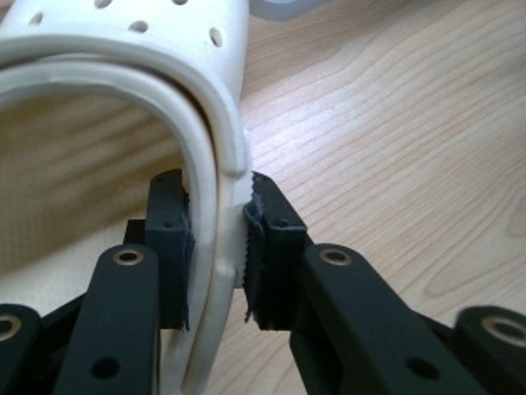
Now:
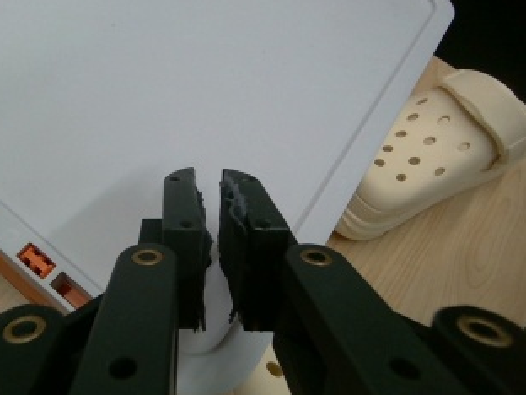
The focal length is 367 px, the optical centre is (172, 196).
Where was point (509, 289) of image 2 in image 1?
out of view
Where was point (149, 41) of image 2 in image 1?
out of view
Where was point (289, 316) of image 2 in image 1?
on the gripper
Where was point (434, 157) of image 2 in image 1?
out of view
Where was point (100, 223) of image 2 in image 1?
out of view
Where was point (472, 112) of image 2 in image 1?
out of view
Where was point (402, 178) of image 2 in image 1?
out of view
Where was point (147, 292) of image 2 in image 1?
on the gripper
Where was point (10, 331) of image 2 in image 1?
on the gripper
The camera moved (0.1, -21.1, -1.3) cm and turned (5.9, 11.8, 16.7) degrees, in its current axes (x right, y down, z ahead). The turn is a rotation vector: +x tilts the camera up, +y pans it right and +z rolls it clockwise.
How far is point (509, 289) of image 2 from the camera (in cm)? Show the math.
Same point in image 1: out of view, so can't triangulate
Depth by eye ≈ 32.0 cm
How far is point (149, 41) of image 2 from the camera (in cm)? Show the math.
Same point in image 1: out of view, so can't triangulate
Depth by eye ≈ 14.0 cm
